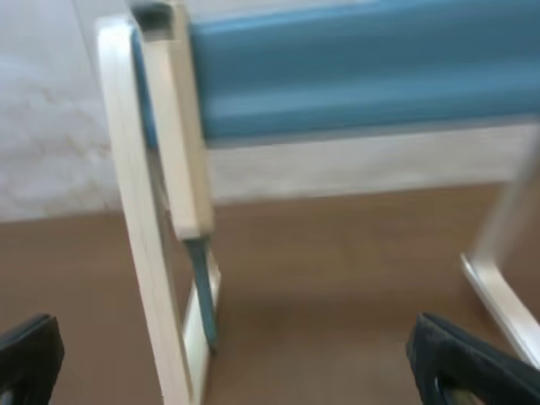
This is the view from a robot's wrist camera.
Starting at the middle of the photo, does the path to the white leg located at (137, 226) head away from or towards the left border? towards
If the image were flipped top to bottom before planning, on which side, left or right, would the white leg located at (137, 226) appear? left
